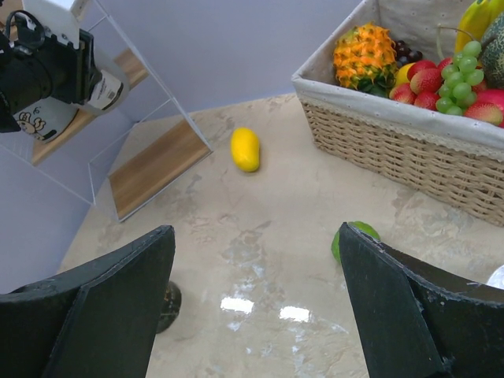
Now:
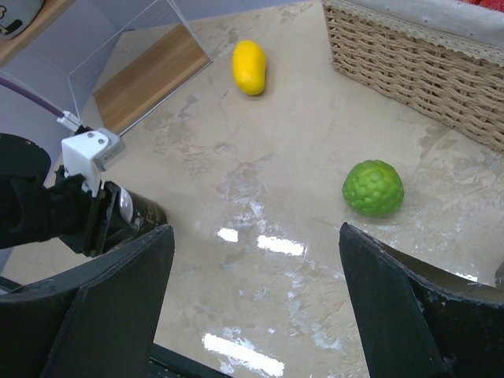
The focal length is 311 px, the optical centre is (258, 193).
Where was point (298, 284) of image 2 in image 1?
[300, 338]
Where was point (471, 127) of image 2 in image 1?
[431, 189]
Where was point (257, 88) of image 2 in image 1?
[253, 166]
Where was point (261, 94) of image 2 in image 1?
[257, 170]
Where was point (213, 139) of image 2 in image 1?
[217, 211]
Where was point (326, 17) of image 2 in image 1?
[304, 110]
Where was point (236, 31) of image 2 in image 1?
[232, 119]
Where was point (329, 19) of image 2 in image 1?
[307, 111]
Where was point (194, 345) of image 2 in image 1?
out of view
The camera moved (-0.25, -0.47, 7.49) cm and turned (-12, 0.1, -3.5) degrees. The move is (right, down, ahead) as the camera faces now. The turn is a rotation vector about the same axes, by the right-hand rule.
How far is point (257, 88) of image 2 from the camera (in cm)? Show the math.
Match in image 1: (253, 166)
Lens distortion: small
Corrected for the turn = (253, 166) rotated by (12, -0.1, 3.5) degrees = (256, 98)
Parallax in y = 98 - 88 = 10 px
Pixels from centre = 98 - 193 = -95 px
Depth = (focal length × move down - pixels from centre × move ahead) / parallax = (311 × (-0.47) - (-95) × 7.49) / 10 = (-146.17 - (-711.55)) / 10 = 565.38 / 10 = 56.5 cm
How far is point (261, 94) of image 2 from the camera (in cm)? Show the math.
Match in image 1: (257, 170)
Lens distortion: small
Corrected for the turn = (257, 170) rotated by (12, -0.1, 3.5) degrees = (260, 102)
Parallax in y = 102 - 94 = 8 px, too small to triangulate
Estimated depth ≈ 58.5 cm
